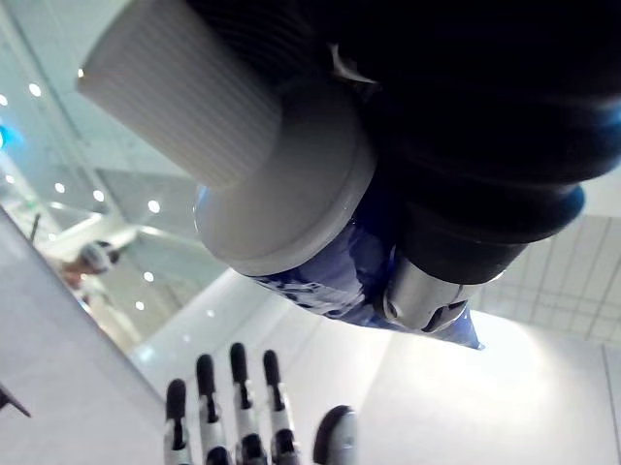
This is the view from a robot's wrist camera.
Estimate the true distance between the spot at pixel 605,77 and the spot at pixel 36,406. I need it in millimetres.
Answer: 550
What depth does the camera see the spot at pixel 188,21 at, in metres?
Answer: 0.041
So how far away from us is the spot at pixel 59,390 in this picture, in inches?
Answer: 14.8
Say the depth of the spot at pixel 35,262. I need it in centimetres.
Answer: 33.9
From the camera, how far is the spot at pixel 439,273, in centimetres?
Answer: 6.8
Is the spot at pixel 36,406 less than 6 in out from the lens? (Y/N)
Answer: N
